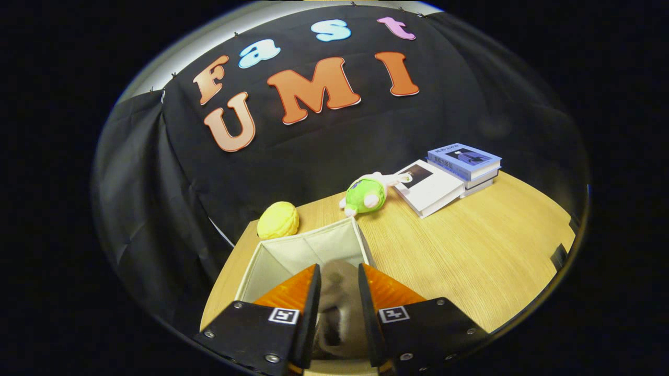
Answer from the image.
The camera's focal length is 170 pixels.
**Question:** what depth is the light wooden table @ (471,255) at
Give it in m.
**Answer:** 0.256 m.

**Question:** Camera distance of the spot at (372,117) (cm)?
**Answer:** 67.6 cm.

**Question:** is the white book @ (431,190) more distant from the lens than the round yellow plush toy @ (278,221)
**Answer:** No.

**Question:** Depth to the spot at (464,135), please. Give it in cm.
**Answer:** 69.6 cm.

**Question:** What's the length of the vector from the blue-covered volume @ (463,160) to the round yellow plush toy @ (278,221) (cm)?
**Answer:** 66.7 cm.

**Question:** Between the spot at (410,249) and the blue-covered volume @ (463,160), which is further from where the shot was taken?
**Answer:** The blue-covered volume @ (463,160).

